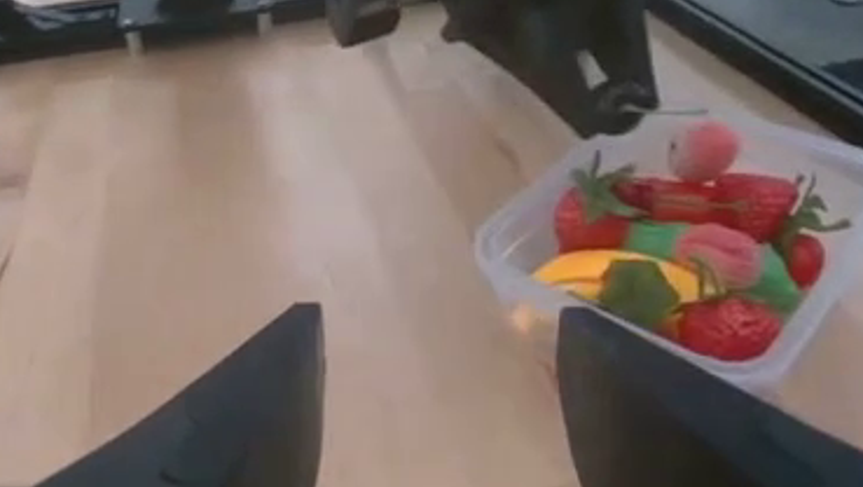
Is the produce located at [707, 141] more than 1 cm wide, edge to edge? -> yes
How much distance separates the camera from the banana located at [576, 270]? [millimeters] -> 307 mm
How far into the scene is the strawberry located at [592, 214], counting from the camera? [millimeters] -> 327 mm
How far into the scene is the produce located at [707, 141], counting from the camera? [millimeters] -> 354 mm
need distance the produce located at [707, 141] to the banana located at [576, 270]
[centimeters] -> 10.6 cm
